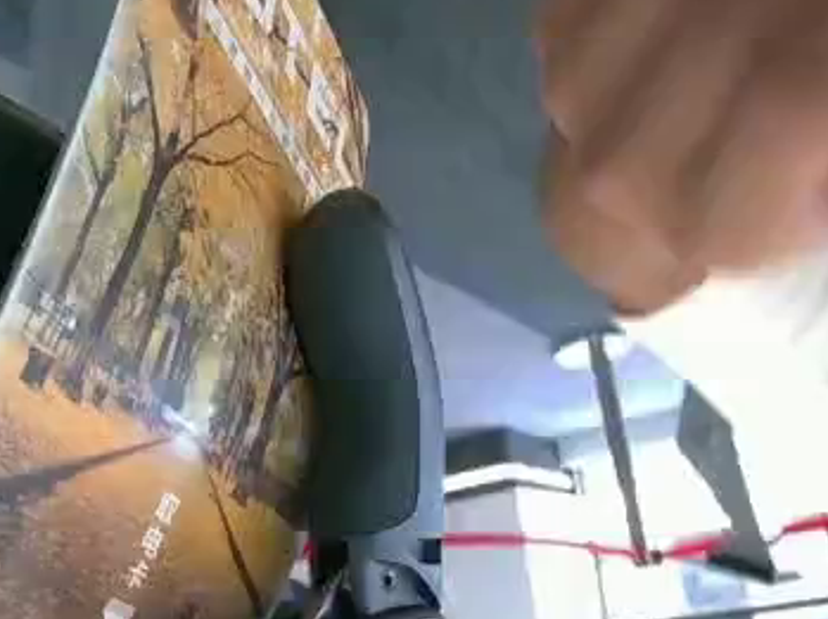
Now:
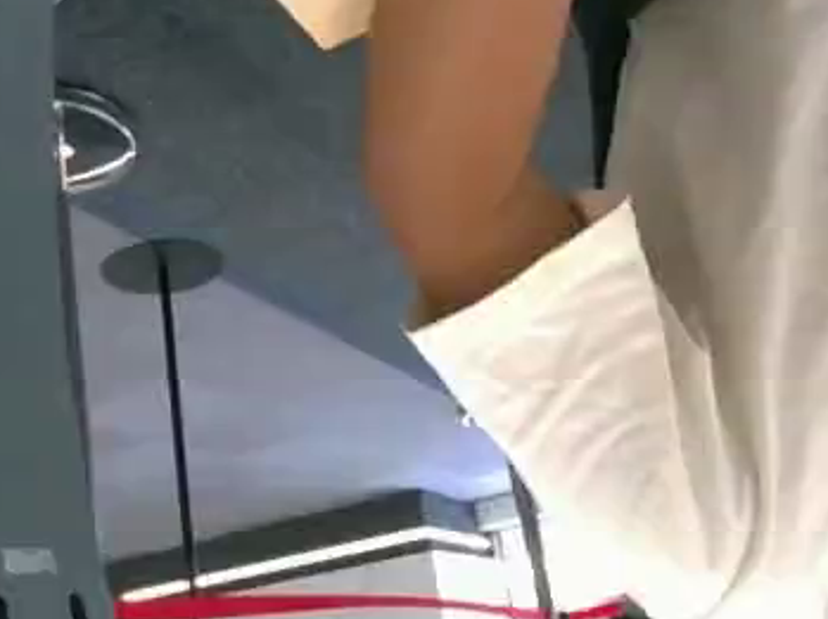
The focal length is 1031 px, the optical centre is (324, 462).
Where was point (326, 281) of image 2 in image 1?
[433, 220]
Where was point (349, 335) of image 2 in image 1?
[450, 274]
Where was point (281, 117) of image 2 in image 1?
[406, 57]
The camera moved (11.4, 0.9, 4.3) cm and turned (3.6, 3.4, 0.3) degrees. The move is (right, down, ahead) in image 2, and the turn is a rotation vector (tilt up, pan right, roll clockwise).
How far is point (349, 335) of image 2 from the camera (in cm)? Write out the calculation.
Match in image 1: (450, 274)
Lens distortion: small
With the camera's turn undone = (450, 274) rotated by (-3.6, -3.4, -0.3) degrees = (387, 341)
Disparity in x = 387 - 349 = 38 px
Pixels from centre = 387 - 324 = 63 px
Depth = (focal length * move right - pixels from centre * move ahead) / disparity = (1031 * 11.4 - 63 * 4.3) / 38 = (11753.4 - 270.9) / 38 = 11482.5 / 38 = 302.2 cm
